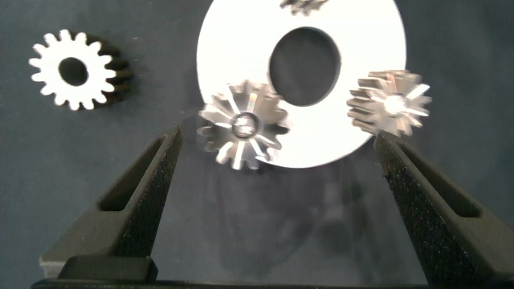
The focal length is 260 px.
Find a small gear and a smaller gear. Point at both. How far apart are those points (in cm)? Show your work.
Small gear: at (83, 71), depth ≈ 14.8 cm
Smaller gear: at (388, 101), depth ≈ 15.7 cm
Difference in the image plane ≈ 18.0 cm
Depth difference = 15.7 - 14.8 = 0.9 cm
Total distance = √(difference in the image plane² + depth difference²) = √(18.0² + 0.9²) = 18.0 cm
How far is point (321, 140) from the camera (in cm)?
18.9
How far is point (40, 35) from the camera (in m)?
0.153
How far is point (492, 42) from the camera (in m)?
0.192
